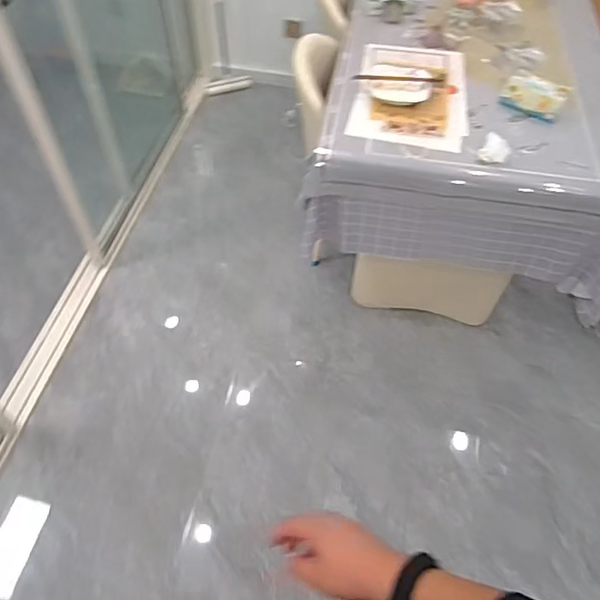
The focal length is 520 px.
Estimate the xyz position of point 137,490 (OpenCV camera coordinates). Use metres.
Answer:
(-0.487, 0.564, 1.590)

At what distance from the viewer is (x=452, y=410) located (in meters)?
1.796

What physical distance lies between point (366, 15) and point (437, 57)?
0.332 metres

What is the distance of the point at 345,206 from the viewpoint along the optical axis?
1445mm

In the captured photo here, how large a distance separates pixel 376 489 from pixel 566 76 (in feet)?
4.513

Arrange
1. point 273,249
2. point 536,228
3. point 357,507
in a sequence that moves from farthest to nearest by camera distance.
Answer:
point 273,249 > point 357,507 > point 536,228

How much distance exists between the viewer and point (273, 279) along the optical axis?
81.15 inches

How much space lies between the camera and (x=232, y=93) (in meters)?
2.717

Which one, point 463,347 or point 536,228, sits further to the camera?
point 463,347

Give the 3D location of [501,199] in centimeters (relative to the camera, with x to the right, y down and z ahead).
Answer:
(52.4, -26.7, 135.8)

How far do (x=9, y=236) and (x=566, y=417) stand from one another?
2190 millimetres

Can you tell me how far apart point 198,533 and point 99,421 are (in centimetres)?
48.3

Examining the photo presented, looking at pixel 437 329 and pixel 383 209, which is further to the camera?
pixel 437 329

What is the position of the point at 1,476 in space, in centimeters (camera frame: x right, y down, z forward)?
(-90.5, 53.0, 160.1)

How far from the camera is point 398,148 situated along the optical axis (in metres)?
1.342

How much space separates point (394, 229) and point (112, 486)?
112.8 centimetres

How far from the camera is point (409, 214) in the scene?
1442mm

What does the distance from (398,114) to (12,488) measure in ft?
5.129

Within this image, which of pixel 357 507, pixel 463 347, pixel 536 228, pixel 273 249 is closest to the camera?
pixel 536 228

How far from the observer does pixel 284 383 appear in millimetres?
1807

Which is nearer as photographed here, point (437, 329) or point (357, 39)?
point (357, 39)

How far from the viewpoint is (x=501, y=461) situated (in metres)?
1.669

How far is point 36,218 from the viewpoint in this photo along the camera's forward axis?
2.142 metres
